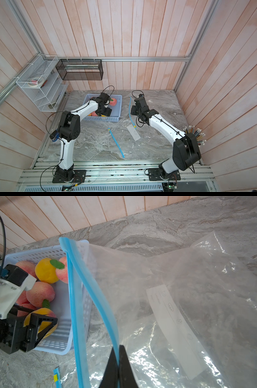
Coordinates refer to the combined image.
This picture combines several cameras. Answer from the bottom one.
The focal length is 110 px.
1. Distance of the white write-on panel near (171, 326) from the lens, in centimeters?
about 25 centimeters
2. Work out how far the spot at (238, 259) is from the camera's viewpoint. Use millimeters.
about 269 millimeters
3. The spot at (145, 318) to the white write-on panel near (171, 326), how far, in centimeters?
about 6 centimeters
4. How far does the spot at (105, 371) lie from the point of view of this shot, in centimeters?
about 7 centimeters
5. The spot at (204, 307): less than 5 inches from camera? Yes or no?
no
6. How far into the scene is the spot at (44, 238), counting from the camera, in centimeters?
about 47 centimeters
